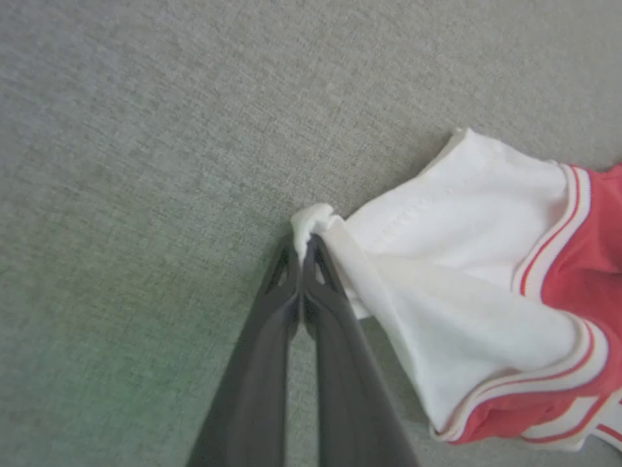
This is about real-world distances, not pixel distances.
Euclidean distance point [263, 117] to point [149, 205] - 45 millimeters.
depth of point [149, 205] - 88 millimeters.
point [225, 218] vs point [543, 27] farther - Point [543, 27].
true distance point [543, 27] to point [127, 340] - 243 millimeters.
